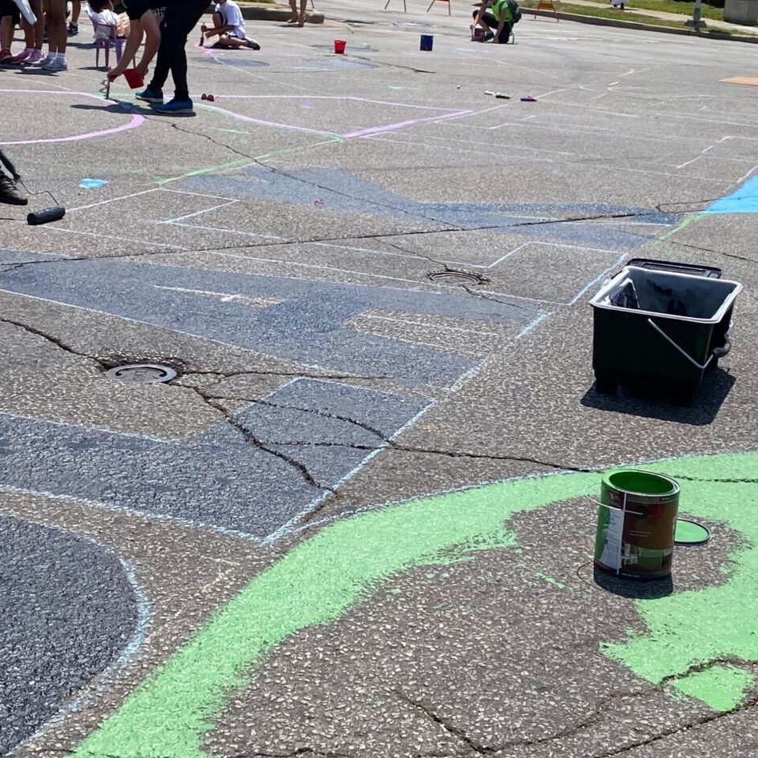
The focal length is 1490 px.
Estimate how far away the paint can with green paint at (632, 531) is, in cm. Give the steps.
Edge pixels: (637, 469), (637, 579)
Real span ≈ 30.2 cm
Span in the image = 579 − 469 = 110 px
Distance from the camera = focal length × real span ÷ span in the image = 1490 × 30.2 ÷ 110 = 409.1 cm
